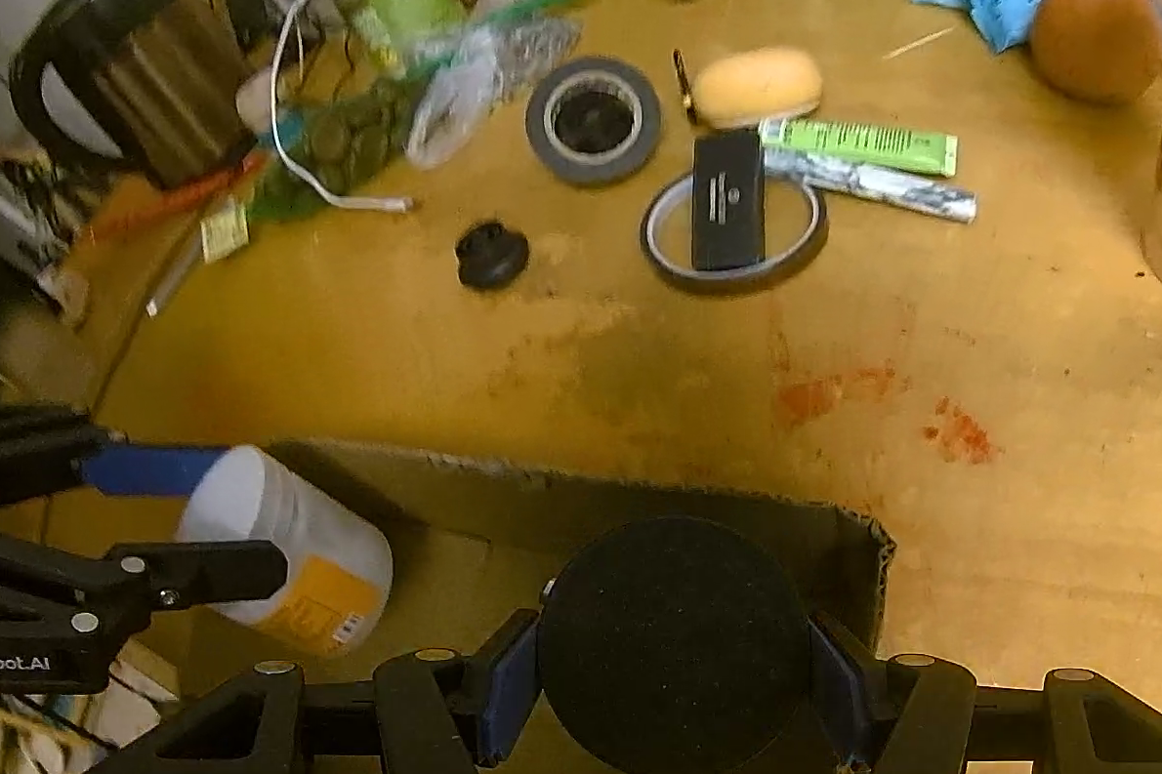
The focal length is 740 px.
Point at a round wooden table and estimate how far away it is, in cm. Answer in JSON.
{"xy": [1073, 455], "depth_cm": 24.7}
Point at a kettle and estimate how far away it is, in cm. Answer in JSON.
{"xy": [135, 63], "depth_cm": 46.1}
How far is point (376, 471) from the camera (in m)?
0.255
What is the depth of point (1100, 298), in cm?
27.4
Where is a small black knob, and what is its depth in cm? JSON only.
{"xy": [492, 254], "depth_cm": 35.9}
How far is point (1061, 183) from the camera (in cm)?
30.8
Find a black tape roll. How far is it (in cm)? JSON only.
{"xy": [592, 119], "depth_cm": 37.4}
